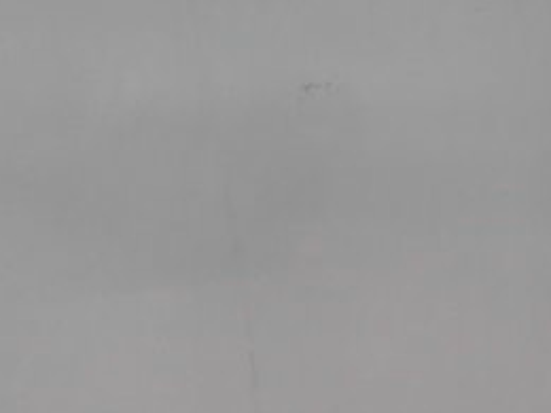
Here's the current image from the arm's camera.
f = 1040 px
What distance separates the spot at pixel [60, 257] from the spot at pixel [301, 73]? Give it in centimeters. 9.8 cm.
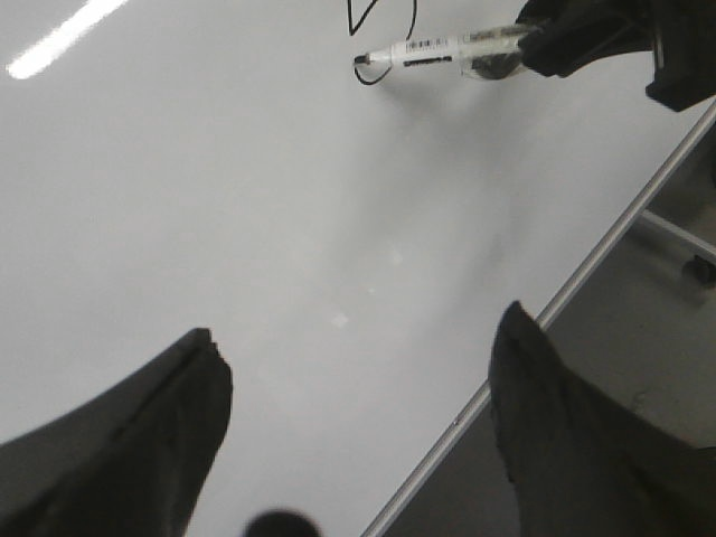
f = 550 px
What distance separates the spot at pixel [477, 267] from the spot at pixel [206, 360]? Give it in centimeters. 34.6 cm.
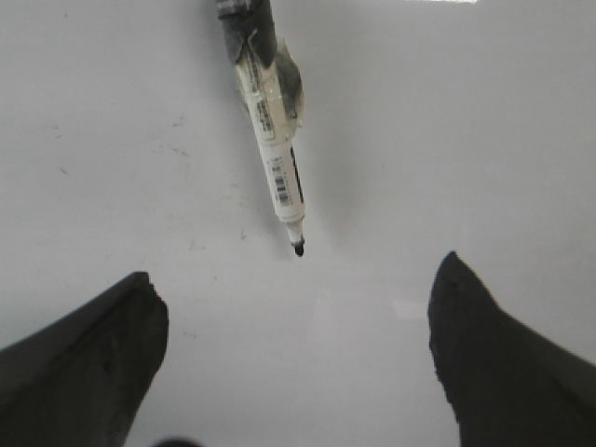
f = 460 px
What distance separates the spot at pixel [540, 37] from the spot at pixel [109, 404]? Give it in centimeters. 22.0 cm.
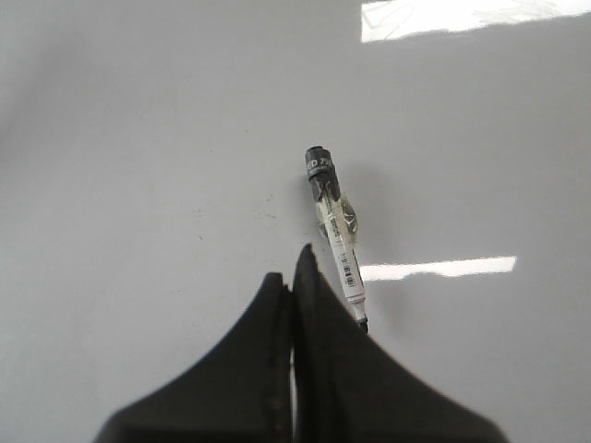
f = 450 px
What distance separates the spot at pixel [102, 372] from the spot at pixel [244, 33]? Give it in centimeters. 29.4 cm.
